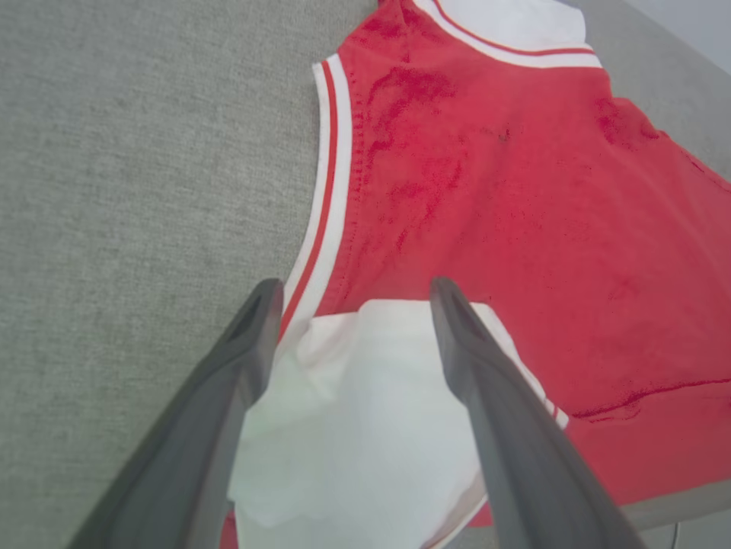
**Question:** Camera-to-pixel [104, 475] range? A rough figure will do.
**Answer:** ~12 cm

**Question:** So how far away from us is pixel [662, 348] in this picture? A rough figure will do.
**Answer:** ~23 cm

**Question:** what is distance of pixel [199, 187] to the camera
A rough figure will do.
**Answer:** ~15 cm

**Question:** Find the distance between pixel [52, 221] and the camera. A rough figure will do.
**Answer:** ~13 cm

